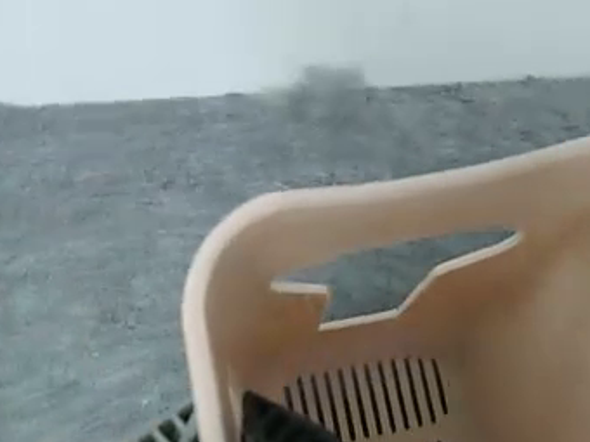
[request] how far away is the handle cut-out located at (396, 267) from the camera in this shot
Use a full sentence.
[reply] The handle cut-out located at (396, 267) is at a depth of 28.3 cm.
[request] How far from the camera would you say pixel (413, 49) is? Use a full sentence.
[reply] Looking through the camera, pixel (413, 49) is about 32.7 cm away.
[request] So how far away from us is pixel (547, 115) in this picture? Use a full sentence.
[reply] Measured from the camera, pixel (547, 115) is 31.6 cm away.
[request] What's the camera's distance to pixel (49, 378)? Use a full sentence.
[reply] Pixel (49, 378) has a depth from the camera of 26.2 cm.
